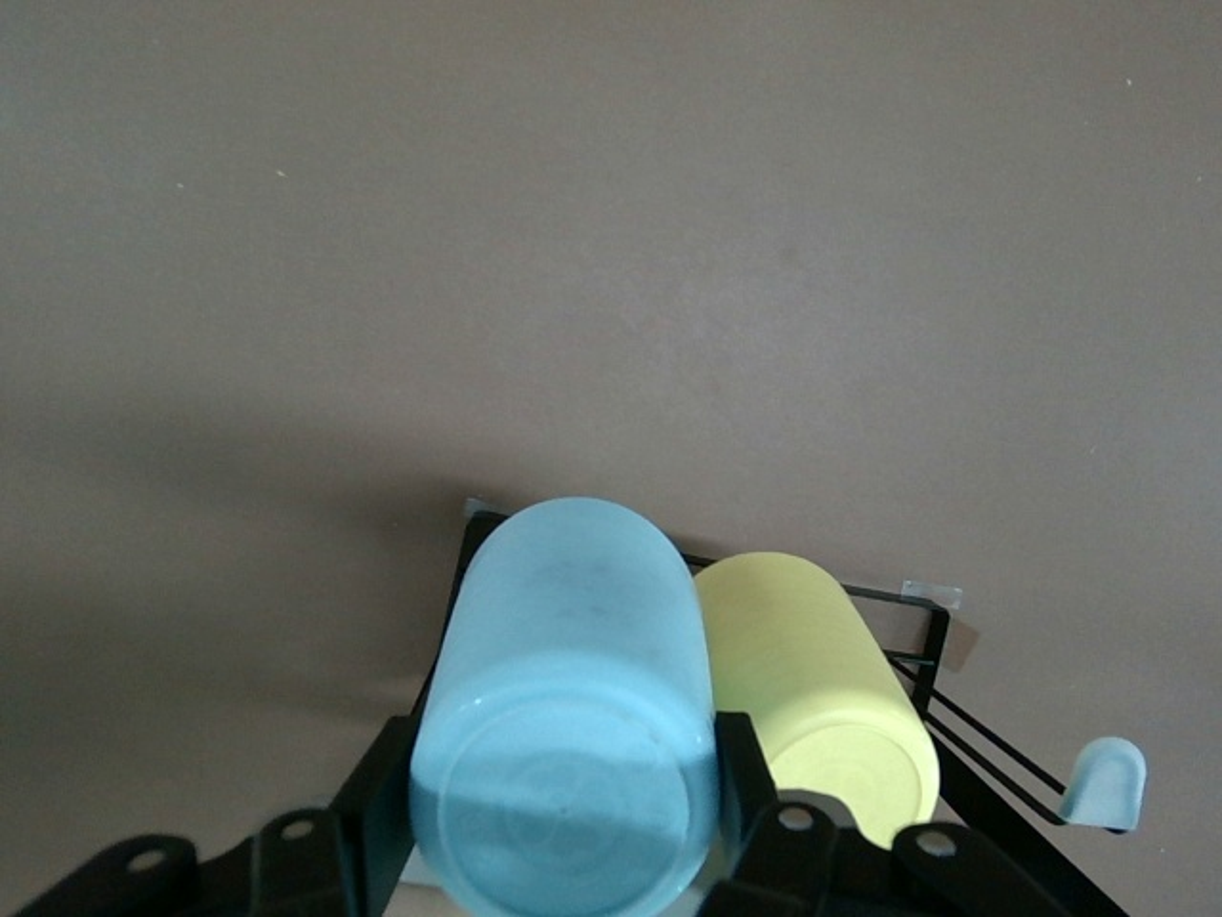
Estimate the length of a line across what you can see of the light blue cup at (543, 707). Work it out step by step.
Actual size ≈ 5.1 cm
Edge pixels: (426, 707), (711, 707)
Size in the image = 711 - 426 = 285 px
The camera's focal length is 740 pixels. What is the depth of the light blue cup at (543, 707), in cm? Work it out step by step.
Distance = focal length * actual size / size in the image = 740 * 5.1 / 285 = 13.2 cm
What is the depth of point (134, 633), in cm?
32.2
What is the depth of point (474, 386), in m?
0.325
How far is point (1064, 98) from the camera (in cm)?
33.7
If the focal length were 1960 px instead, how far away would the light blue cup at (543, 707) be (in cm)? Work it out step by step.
Distance = focal length * actual size / size in the image = 1960 * 5.1 / 285 = 35.1 cm
